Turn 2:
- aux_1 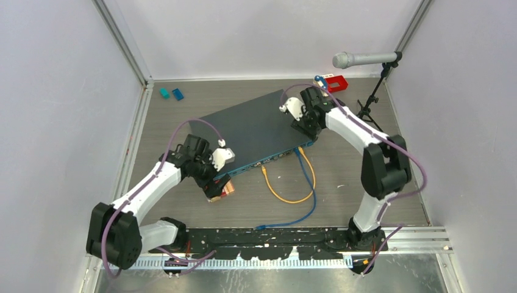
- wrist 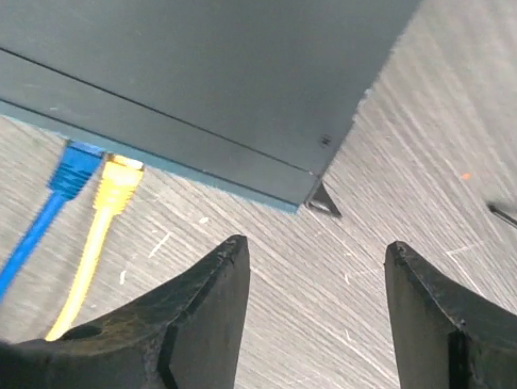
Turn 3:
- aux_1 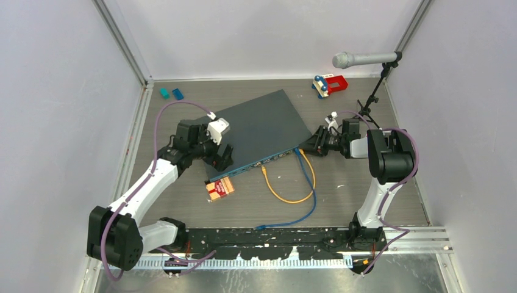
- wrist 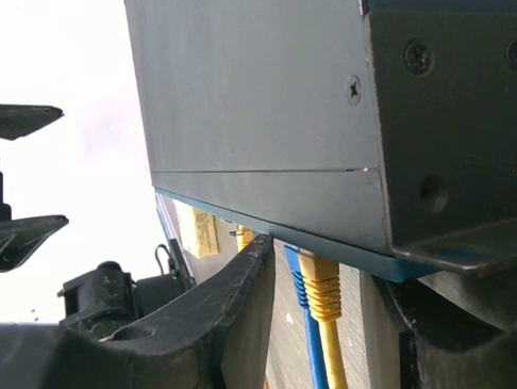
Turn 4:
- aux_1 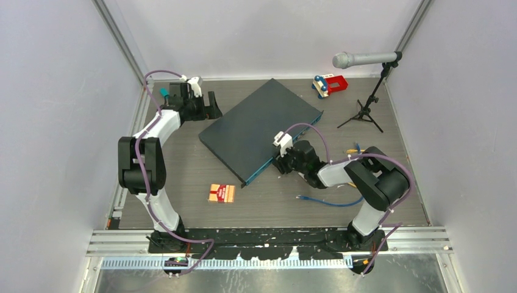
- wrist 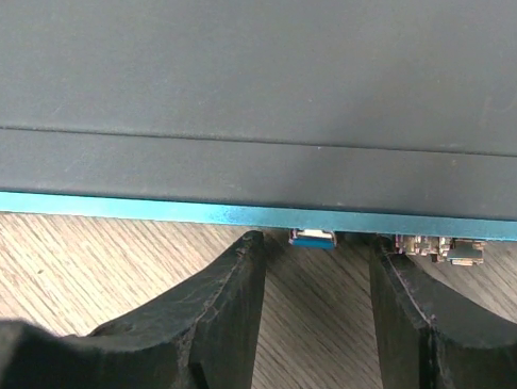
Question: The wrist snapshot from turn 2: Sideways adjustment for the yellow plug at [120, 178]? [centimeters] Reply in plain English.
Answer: Looks like 7.4 centimeters left.

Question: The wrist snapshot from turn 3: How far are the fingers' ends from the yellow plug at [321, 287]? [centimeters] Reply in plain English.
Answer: Estimated at 1.4 centimeters.

